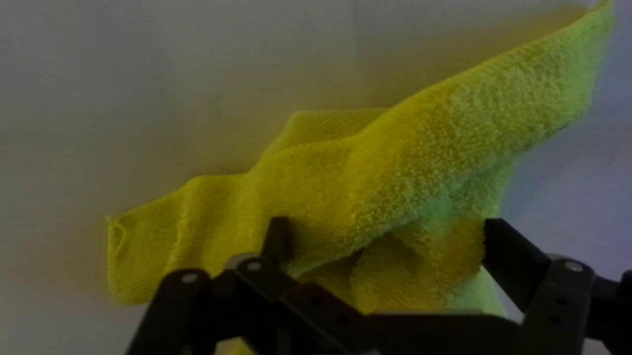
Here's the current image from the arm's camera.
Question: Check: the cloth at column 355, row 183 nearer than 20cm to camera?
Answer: yes

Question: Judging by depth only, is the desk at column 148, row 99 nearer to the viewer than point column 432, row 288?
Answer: no

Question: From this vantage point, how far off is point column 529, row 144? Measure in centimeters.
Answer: Point column 529, row 144 sits about 13.9cm away.

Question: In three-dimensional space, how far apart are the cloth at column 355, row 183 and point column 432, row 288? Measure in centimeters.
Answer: That's roughly 6.1cm.

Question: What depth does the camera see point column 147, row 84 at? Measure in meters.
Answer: 0.183m.

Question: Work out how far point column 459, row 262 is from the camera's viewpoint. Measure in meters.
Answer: Approximately 0.157m.

